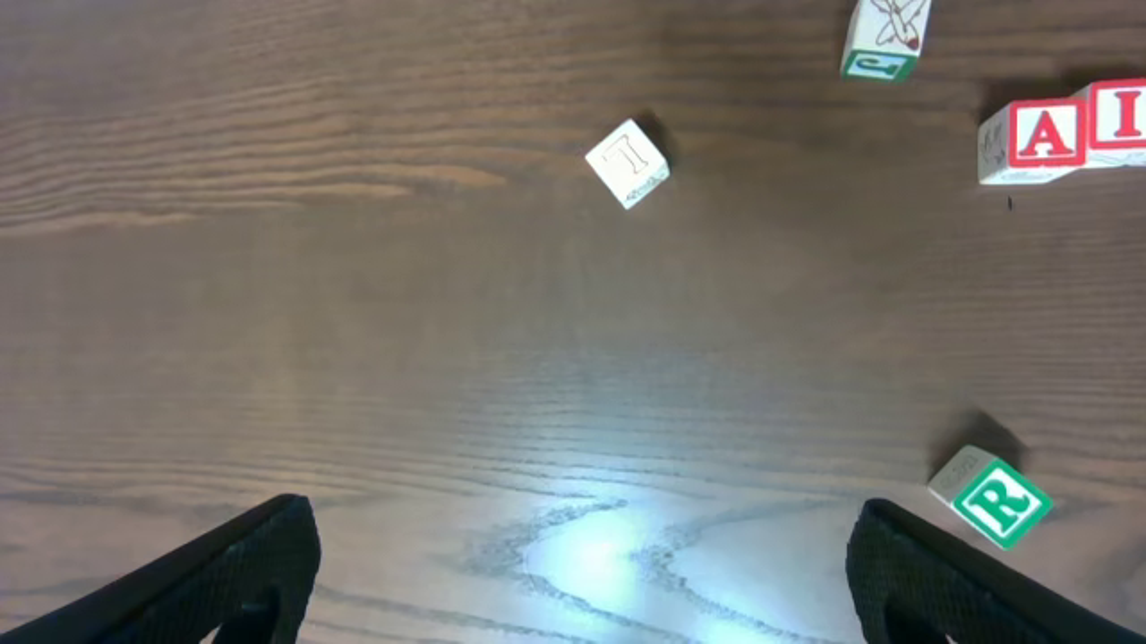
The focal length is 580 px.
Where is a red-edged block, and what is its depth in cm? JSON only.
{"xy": [1116, 97], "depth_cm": 24.4}
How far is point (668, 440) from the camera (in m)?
0.313
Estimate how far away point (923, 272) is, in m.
0.287
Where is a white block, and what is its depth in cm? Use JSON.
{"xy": [1032, 136], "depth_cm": 24.8}
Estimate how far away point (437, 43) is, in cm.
34.3
